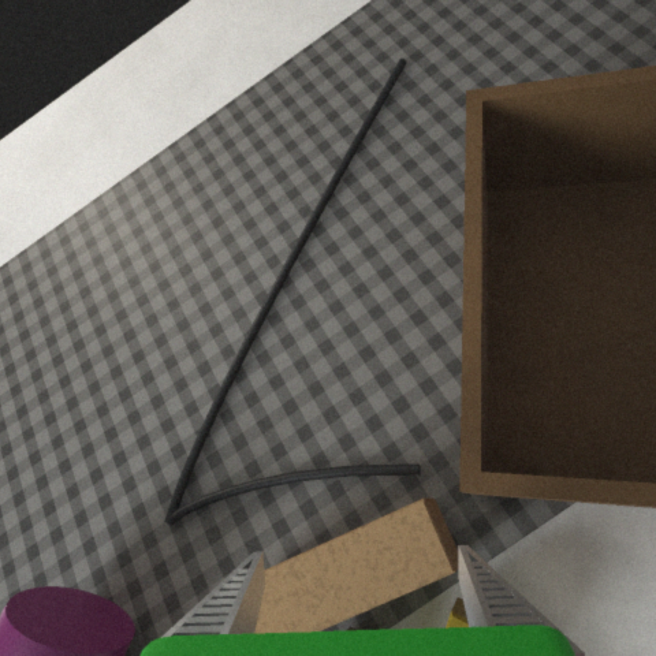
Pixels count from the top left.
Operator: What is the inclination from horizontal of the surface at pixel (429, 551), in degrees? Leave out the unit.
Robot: 0
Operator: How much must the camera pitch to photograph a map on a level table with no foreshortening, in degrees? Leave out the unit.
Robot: 27
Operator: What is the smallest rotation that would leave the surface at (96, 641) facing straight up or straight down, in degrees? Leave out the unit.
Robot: 90
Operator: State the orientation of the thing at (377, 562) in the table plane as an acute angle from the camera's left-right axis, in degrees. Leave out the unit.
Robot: 21
